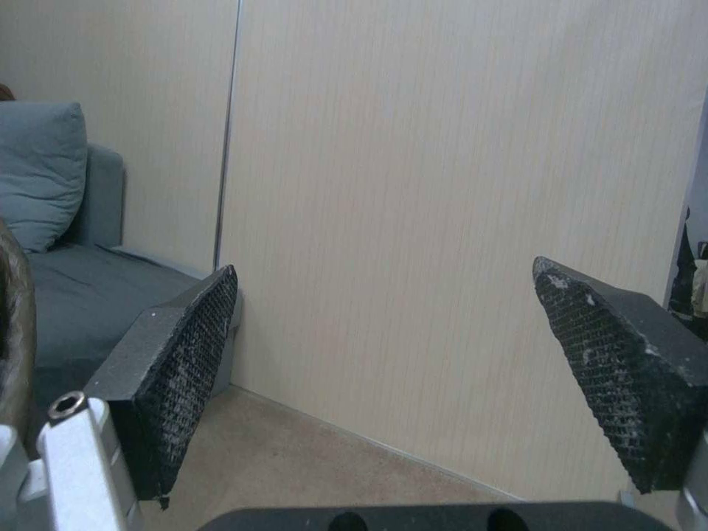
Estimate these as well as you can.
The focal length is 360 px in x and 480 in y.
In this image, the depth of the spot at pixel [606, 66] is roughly 83.5 centimeters.
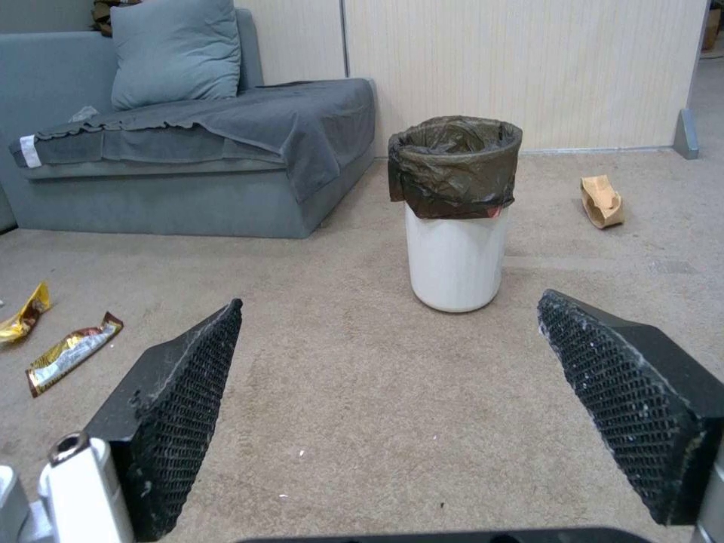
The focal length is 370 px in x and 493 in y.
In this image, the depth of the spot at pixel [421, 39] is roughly 150.7 centimeters.
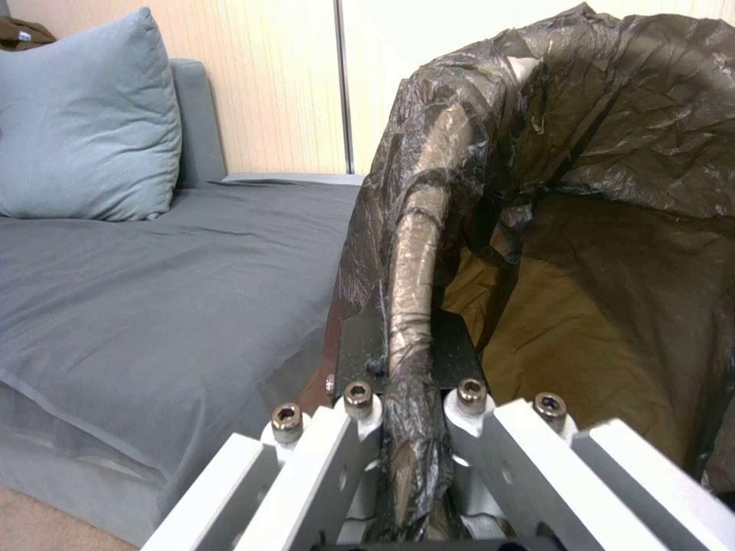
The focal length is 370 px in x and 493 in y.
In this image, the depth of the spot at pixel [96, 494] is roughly 52.8 centimeters.
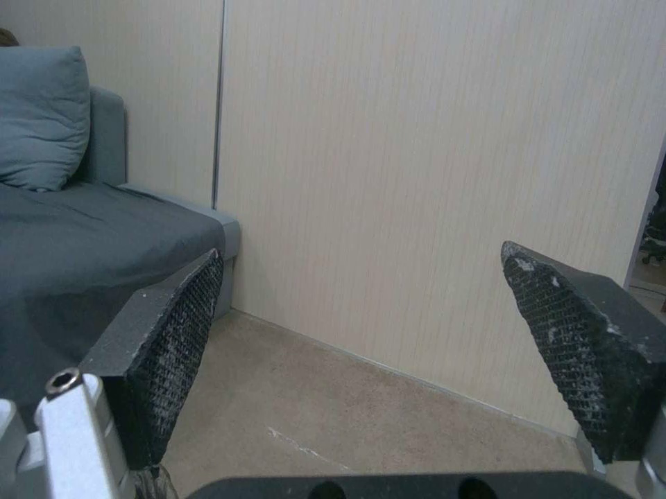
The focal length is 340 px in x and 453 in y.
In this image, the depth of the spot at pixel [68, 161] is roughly 112.6 centimeters.
